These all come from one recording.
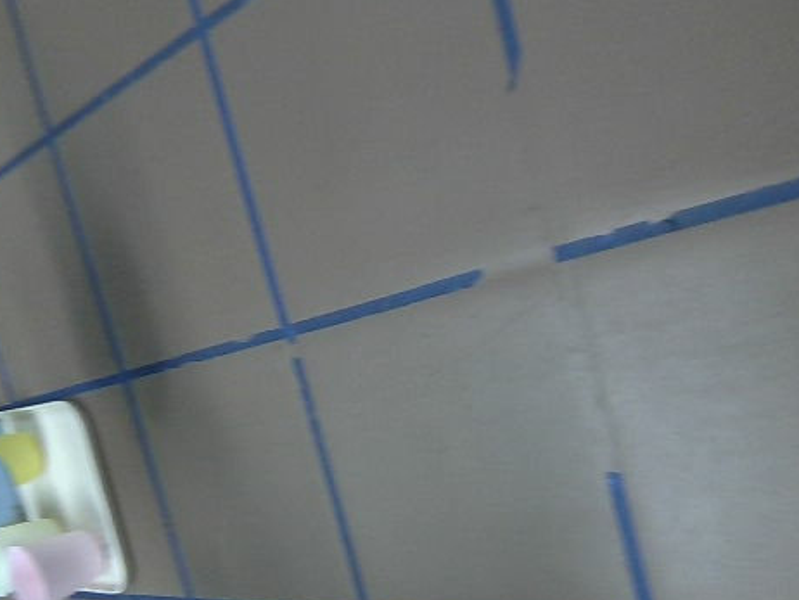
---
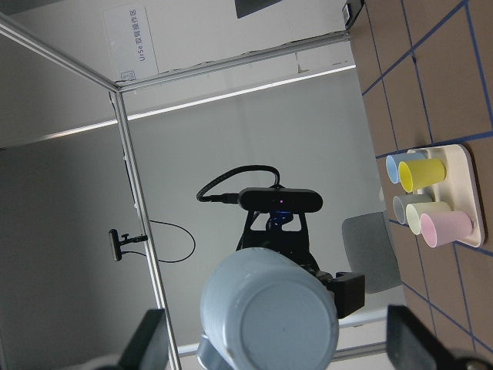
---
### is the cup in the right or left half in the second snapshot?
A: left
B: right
B: right

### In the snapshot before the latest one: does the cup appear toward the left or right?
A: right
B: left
B: left

